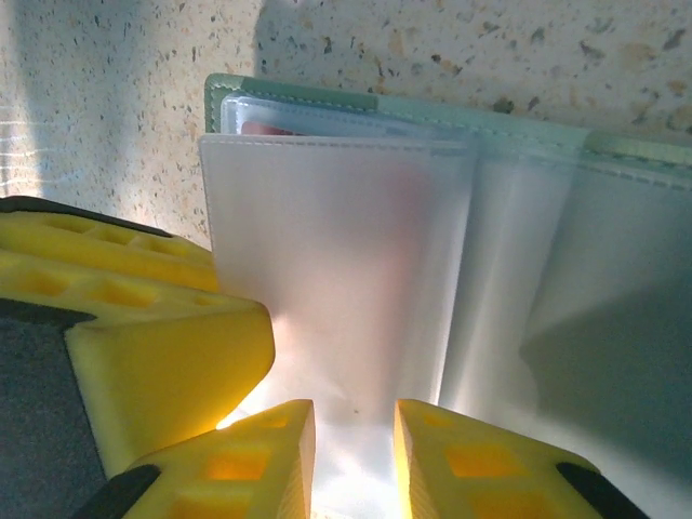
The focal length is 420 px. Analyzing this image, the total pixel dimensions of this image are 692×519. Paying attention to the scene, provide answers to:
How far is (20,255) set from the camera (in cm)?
7.9

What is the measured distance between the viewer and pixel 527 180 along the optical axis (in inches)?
2.79

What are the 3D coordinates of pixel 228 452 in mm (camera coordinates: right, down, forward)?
(-20, 32, 70)

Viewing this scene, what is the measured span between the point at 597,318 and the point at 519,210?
0.022 metres

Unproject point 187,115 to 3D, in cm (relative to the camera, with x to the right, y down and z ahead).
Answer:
(-5.6, -5.2, 14.6)

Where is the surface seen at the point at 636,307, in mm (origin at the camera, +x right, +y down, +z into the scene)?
(45, 7, 65)

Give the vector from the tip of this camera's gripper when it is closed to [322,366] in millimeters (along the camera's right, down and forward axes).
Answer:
(-7, -10, 8)

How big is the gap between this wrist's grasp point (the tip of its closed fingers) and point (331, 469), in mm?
33

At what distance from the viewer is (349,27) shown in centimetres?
9.4

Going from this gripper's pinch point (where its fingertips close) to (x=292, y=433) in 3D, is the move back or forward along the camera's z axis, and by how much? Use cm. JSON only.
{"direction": "back", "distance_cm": 1.9}

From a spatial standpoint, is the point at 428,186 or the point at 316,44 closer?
the point at 428,186

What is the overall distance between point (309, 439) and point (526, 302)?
49mm

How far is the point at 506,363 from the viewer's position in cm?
8.2

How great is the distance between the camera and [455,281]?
0.085 m

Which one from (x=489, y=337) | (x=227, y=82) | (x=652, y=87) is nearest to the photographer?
(x=652, y=87)

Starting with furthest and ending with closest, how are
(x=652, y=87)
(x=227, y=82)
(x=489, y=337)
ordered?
(x=227, y=82) → (x=489, y=337) → (x=652, y=87)

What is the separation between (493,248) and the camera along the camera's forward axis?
7.8 cm

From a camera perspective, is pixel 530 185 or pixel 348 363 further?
pixel 348 363

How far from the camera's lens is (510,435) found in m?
0.071

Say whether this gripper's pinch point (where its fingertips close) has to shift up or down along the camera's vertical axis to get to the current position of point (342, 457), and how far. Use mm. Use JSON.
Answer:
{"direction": "down", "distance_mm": 18}

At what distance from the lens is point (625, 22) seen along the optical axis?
63mm

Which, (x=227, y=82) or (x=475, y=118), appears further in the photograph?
(x=227, y=82)

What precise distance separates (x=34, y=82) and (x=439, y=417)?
0.289 meters

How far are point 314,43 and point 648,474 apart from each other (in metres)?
0.111

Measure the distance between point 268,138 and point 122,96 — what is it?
0.131 m

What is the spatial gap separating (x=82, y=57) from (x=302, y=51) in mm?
144

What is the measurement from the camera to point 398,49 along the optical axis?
88 millimetres
